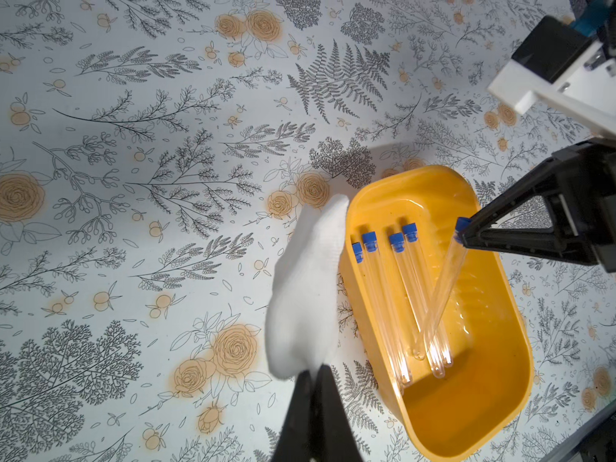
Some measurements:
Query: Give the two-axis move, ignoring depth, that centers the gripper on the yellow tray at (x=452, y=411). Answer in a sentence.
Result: The sideways and vertical offset from the gripper's axis to the yellow tray at (x=452, y=411) is 147 millimetres right and 191 millimetres down.
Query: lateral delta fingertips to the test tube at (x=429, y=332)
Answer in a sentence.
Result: The left/right gap between the gripper fingers and the test tube at (x=429, y=332) measures 137 millimetres right.
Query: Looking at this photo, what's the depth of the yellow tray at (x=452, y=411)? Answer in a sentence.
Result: The yellow tray at (x=452, y=411) is at a depth of 270 millimetres.
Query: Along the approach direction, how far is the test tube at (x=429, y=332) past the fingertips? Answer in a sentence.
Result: Looking down the gripper's axis, the fingertips are behind the test tube at (x=429, y=332) by 156 millimetres.
